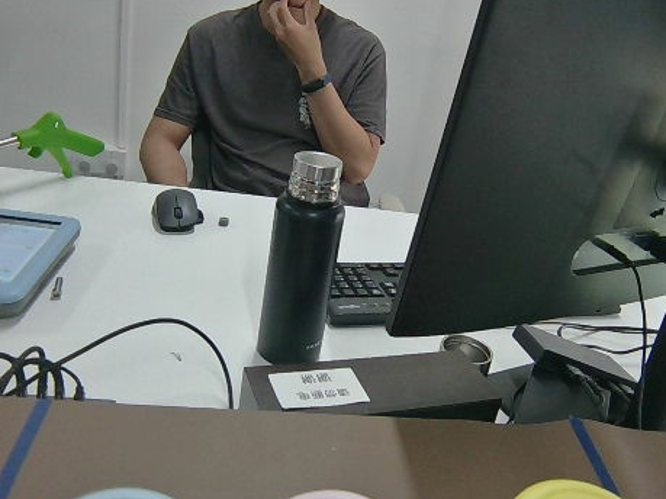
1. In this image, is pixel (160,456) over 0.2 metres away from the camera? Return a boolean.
true
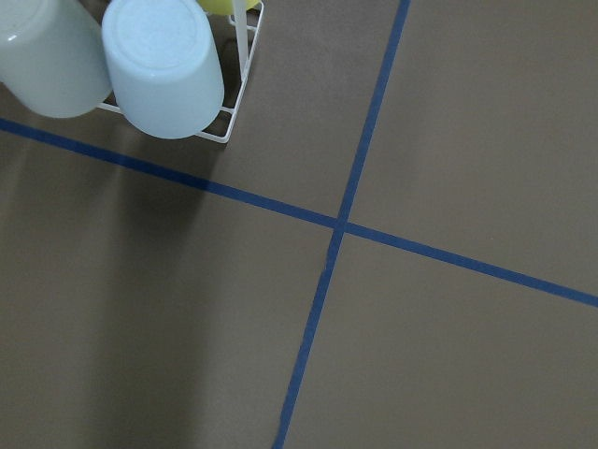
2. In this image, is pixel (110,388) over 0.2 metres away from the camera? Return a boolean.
true
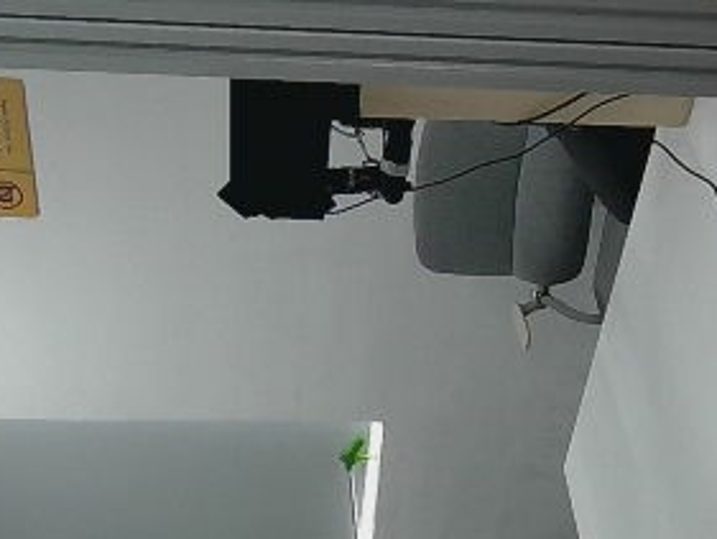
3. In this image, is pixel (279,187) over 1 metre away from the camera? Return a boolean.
true
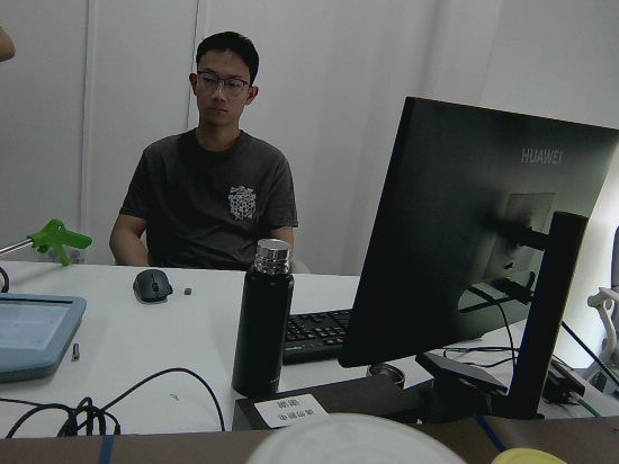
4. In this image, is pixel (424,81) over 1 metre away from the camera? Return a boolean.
true
